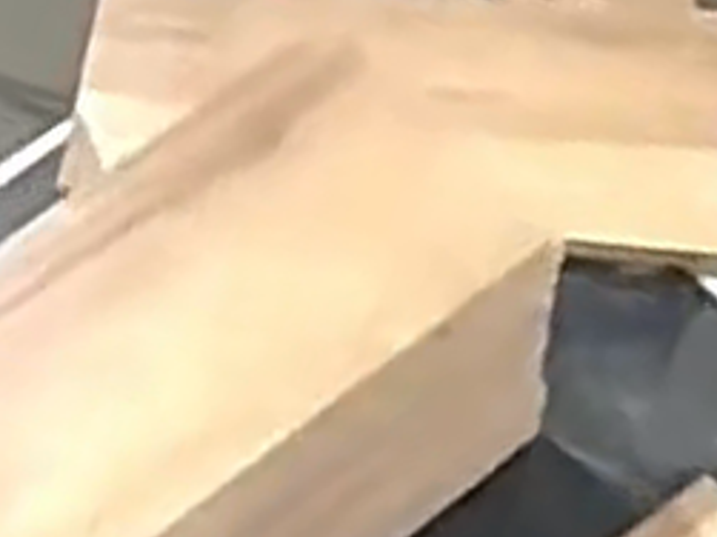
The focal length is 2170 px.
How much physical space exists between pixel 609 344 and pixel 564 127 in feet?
0.327

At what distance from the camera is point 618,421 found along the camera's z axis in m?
0.900

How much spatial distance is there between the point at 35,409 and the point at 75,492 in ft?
0.117

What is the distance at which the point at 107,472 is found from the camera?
29.61 inches

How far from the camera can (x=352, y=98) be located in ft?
2.721

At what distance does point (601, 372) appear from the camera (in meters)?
0.913

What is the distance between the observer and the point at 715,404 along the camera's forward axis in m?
0.900

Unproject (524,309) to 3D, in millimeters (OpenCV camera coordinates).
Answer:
(63, 16, 826)

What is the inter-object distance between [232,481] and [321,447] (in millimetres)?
40

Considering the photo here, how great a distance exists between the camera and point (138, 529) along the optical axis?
2.445ft

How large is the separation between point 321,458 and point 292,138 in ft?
0.405

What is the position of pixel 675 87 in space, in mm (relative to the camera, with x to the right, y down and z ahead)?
(143, -81, 983)

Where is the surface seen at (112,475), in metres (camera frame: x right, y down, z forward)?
(-0.086, 0.072, 0.752)

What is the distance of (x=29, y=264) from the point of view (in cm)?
80.1

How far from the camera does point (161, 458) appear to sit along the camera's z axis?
2.475 ft

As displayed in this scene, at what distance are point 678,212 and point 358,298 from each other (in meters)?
0.211

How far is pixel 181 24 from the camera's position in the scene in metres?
1.002
